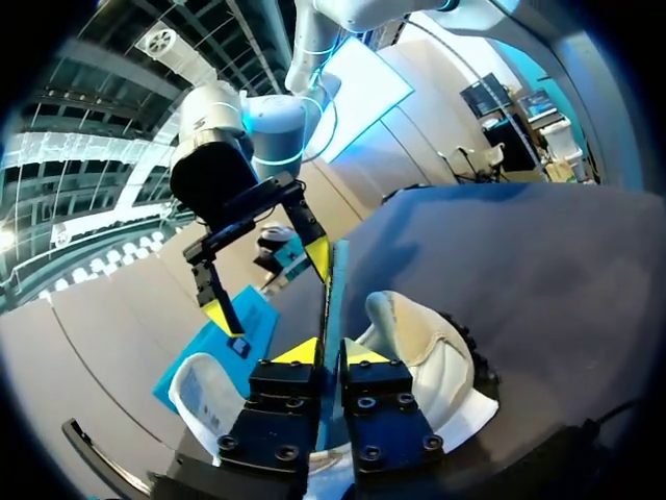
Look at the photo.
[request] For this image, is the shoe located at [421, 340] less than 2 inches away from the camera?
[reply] No
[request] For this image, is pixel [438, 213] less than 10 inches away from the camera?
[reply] No
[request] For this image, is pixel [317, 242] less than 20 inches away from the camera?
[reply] Yes
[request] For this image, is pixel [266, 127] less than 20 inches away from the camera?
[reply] Yes
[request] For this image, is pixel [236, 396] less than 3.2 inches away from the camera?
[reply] No
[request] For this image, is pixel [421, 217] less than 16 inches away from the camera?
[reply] No
